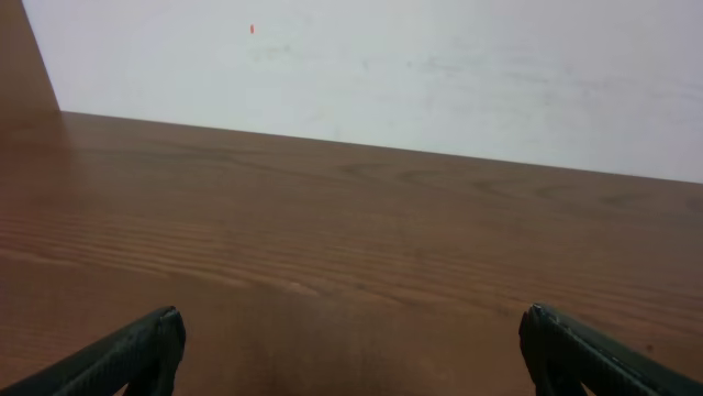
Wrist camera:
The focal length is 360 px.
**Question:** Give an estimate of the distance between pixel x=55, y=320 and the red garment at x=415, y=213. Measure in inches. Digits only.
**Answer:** not visible

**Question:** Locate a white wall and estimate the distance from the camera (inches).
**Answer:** x=386, y=67, 21.3 in

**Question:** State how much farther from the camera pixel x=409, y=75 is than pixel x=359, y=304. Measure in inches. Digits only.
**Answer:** 9.0

